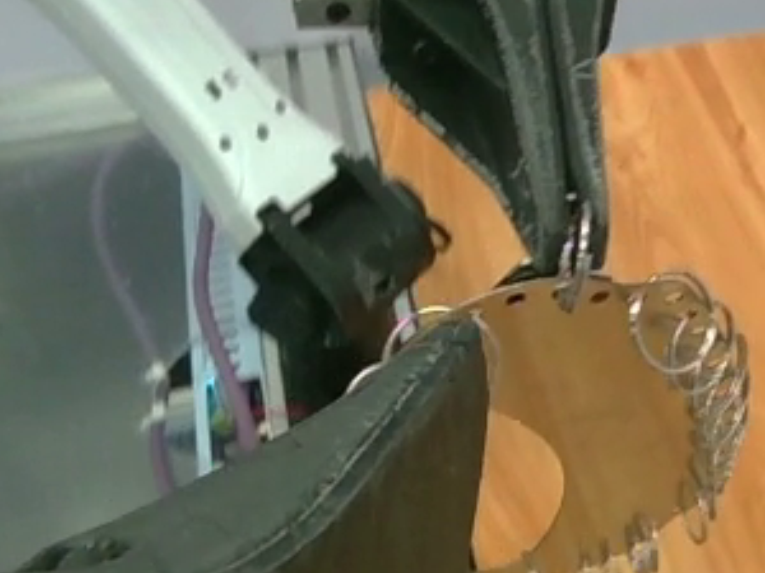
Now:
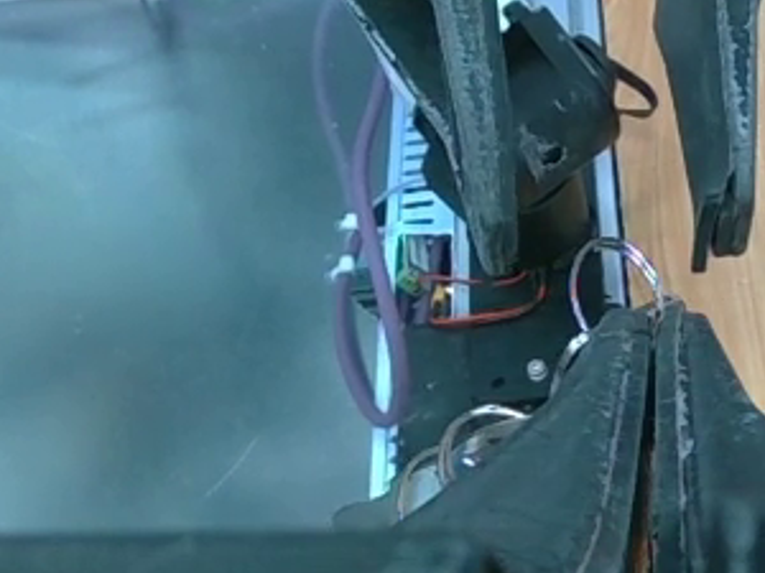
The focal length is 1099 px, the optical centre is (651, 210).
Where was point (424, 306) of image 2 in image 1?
[242, 444]
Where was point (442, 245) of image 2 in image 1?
[251, 387]
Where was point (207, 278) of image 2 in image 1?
[3, 444]
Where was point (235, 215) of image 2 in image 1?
[27, 378]
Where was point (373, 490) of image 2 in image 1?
out of view
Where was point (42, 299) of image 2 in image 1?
out of view
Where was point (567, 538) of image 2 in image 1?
on the gripper
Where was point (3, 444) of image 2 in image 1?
out of view
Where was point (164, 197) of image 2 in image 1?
out of view
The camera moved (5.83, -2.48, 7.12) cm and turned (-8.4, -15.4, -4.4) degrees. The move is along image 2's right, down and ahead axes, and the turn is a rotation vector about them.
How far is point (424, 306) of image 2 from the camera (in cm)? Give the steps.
Match in image 1: (242, 444)
Lens distortion: small
Without the rotation = (242, 444) rotated by (8.4, 15.4, 4.4) degrees = (550, 251)
Shift in x = 550 - 424 = 126 px
Pixels from centre = 550 - 651 = -101 px
Depth = (focal length * move right - pixels from centre * move ahead) / shift = (1099 * 5.83 - (-101) * 7.12) / 126 = (6407.17 - (-719.12)) / 126 = 7126.29 / 126 = 56.6 cm
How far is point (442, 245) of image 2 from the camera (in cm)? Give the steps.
Match in image 1: (251, 387)
Lens distortion: small
Without the rotation = (251, 387) rotated by (8.4, 15.4, 4.4) degrees = (560, 200)
Shift in x = 560 - 442 = 118 px
Pixels from centre = 560 - 651 = -91 px
Depth = (focal length * move right - pixels from centre * move ahead) / shift = (1099 * 5.83 - (-91) * 7.12) / 118 = (6407.17 - (-647.92)) / 118 = 7055.09 / 118 = 59.8 cm
